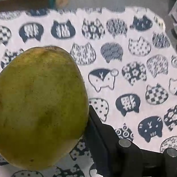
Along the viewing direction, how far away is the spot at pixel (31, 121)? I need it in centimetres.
7.9 cm.

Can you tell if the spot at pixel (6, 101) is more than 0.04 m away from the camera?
Yes.

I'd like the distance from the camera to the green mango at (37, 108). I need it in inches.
3.1 in.

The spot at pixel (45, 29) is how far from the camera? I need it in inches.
10.0 in.

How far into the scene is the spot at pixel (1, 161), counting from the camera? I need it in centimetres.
19.0 cm.

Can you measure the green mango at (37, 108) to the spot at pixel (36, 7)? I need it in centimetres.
42.2 cm.

